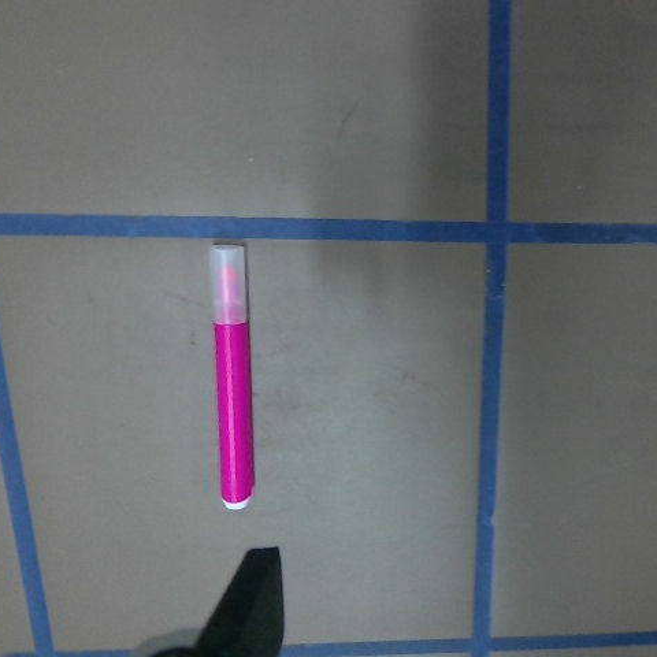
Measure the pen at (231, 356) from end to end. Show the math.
Physical size: about 13.4 cm
Edges: (226, 245), (239, 508)
Size in pixels = sqrt((239 - 226)^2 + (508 - 245)^2) = 263 px
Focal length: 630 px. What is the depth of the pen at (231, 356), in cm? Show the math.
Distance from the camera = focal length * physical size / size in pixels = 630 * 13.4 / 263 = 32.1 cm
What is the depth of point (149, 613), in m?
0.349
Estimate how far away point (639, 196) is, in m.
0.307
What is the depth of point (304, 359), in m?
0.317
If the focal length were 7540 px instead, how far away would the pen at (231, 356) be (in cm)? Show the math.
Distance from the camera = focal length * physical size / size in pixels = 7540 * 13.4 / 263 = 384.2 cm
